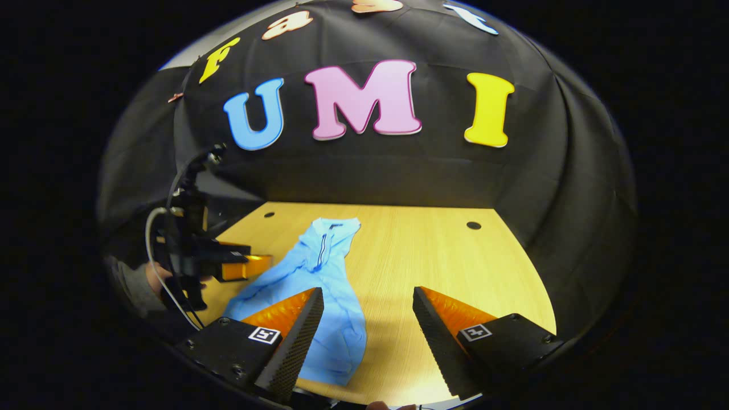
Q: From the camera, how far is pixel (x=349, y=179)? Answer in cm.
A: Its depth is about 68.9 centimeters.
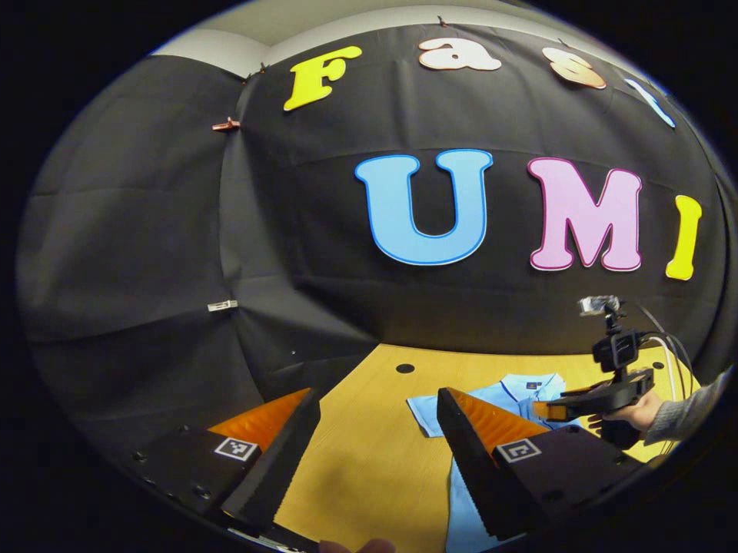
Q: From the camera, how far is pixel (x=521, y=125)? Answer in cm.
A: Its depth is about 40.6 centimeters.
